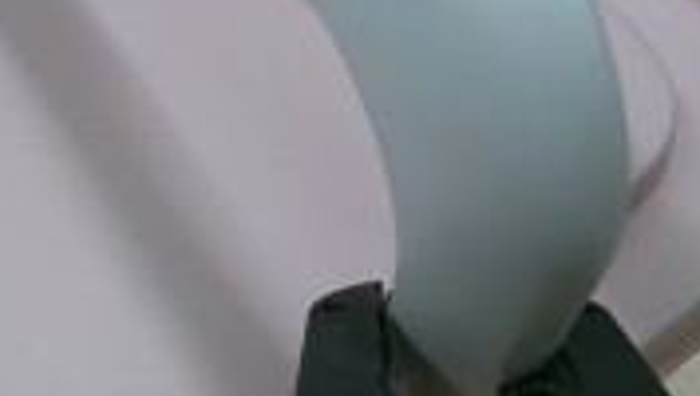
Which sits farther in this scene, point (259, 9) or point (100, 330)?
point (259, 9)

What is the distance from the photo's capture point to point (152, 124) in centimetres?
15.6

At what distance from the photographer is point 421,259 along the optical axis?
0.085m

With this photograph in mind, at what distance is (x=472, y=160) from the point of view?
0.243 ft

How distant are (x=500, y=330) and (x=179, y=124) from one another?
0.283ft

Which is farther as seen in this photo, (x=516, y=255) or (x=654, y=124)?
(x=654, y=124)

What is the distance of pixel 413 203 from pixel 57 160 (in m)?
0.093

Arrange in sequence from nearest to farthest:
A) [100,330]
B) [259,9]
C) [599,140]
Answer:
1. [599,140]
2. [100,330]
3. [259,9]

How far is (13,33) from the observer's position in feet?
0.570

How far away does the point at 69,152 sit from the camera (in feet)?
0.509

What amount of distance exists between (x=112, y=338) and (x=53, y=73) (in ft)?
0.210

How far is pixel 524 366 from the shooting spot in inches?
3.54

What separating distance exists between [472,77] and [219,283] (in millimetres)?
70

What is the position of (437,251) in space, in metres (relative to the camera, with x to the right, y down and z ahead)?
(0.008, 0.005, 0.083)

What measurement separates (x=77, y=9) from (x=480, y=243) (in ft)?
0.401

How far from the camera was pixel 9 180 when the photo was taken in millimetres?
153

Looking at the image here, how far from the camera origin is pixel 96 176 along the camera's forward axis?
150 millimetres

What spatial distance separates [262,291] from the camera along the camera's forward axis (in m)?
0.127

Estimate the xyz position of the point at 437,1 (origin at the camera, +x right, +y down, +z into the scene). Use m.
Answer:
(0.007, -0.015, 0.068)

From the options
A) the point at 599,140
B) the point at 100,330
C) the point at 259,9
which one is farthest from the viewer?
the point at 259,9

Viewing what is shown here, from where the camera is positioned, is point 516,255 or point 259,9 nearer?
point 516,255

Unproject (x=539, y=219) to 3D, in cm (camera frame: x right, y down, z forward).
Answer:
(1.7, 0.2, 7.5)
